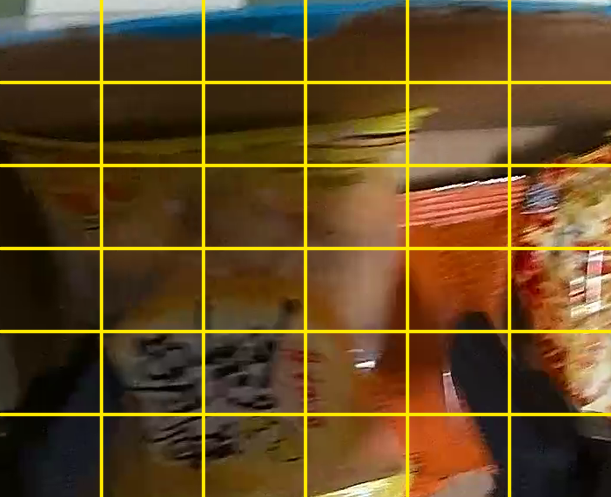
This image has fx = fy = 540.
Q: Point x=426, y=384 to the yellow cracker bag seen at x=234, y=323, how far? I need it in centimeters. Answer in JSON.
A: {"value_cm": 6.2}
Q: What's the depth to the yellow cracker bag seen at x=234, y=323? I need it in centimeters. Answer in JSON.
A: {"value_cm": 11.7}
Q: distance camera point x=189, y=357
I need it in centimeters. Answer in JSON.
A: {"value_cm": 11.6}
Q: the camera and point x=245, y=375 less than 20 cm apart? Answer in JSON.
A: {"value": true}
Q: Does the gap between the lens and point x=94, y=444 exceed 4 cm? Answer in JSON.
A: {"value": true}
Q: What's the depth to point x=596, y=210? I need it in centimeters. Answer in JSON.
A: {"value_cm": 14.1}
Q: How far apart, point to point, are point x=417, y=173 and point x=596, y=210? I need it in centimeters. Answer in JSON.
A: {"value_cm": 5.6}
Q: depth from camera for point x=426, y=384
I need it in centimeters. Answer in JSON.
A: {"value_cm": 14.6}
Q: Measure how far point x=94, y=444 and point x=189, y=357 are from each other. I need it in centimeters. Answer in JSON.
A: {"value_cm": 3.1}
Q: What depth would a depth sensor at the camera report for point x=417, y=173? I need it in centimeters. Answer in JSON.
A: {"value_cm": 14.9}
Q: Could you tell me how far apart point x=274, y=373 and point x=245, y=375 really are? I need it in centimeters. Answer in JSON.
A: {"value_cm": 0.7}
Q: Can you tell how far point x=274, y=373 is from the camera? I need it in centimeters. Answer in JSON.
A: {"value_cm": 12.2}
